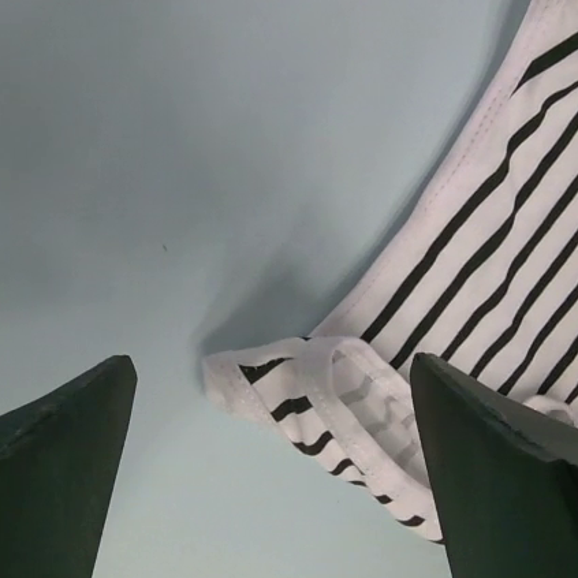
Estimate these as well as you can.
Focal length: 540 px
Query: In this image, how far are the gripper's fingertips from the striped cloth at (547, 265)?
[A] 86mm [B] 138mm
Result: [B] 138mm
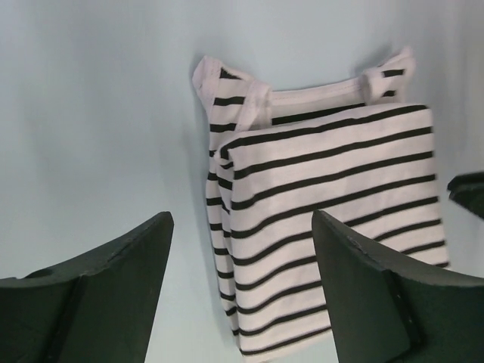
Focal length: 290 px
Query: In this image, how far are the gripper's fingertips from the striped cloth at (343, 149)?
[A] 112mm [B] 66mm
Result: [A] 112mm
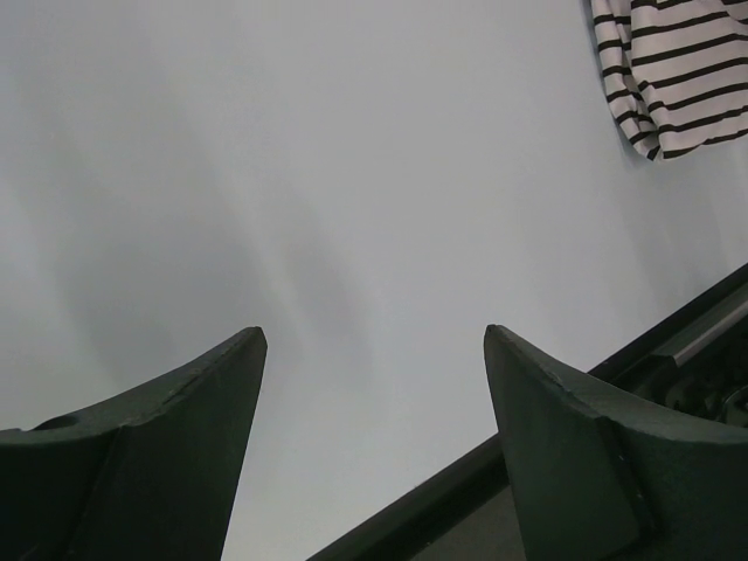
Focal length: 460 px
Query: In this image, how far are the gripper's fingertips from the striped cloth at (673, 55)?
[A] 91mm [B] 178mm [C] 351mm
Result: [C] 351mm
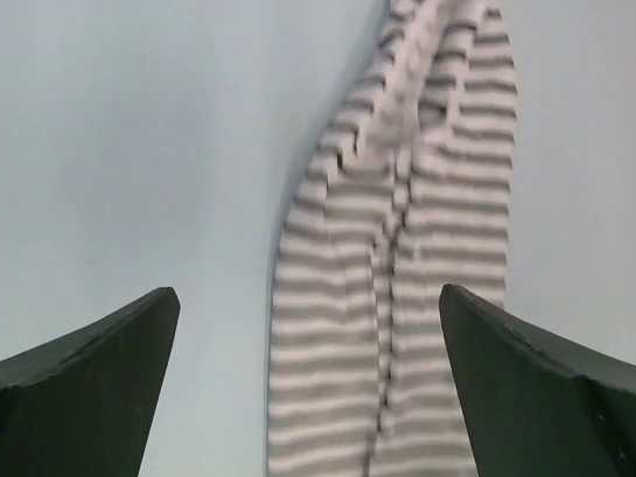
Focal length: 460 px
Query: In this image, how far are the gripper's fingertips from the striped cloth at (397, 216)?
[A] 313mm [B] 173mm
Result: [B] 173mm
